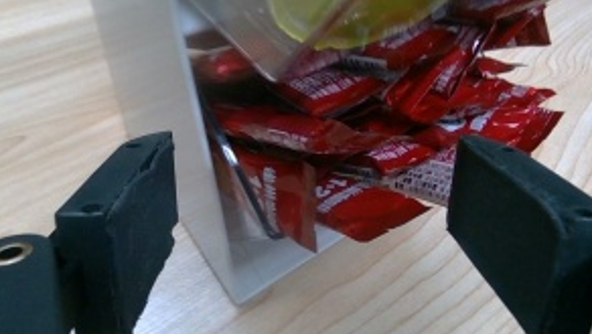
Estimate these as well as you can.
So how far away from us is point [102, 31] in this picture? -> Around 19.4 centimetres.
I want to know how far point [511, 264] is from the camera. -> About 8.3 centimetres.
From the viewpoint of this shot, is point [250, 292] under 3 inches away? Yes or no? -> No.
